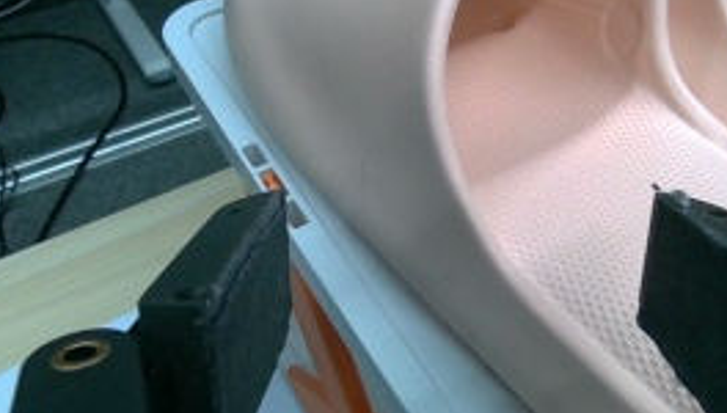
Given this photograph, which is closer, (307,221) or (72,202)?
(307,221)

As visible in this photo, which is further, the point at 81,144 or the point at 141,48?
the point at 141,48

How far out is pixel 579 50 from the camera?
0.571ft

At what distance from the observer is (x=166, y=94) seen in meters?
1.473

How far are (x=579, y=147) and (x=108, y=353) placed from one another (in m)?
0.125

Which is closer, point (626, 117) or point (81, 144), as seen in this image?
point (626, 117)

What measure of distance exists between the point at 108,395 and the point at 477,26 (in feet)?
0.560

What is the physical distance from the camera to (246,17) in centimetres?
18.6

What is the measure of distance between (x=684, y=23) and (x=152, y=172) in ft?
4.183

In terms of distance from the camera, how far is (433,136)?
0.414 ft

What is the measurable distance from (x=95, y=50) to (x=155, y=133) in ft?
1.191

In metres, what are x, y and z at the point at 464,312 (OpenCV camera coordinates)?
(0.023, 0.024, 0.136)

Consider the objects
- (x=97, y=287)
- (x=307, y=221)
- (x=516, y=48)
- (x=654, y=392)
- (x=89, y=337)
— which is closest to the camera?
(x=89, y=337)

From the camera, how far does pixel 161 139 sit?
1.383 meters

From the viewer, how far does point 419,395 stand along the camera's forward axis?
5.39 inches

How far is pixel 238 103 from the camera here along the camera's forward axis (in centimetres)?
20.0

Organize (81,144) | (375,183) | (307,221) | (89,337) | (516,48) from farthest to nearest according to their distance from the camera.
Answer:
(81,144) → (516,48) → (307,221) → (375,183) → (89,337)

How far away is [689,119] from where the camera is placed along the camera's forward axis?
0.152 meters

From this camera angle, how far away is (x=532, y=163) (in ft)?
0.498

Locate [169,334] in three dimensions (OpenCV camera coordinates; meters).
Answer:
(-0.023, 0.015, 0.073)

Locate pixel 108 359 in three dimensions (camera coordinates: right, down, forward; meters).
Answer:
(-0.028, 0.017, 0.070)

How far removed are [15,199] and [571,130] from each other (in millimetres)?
1349

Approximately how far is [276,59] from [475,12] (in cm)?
7.4
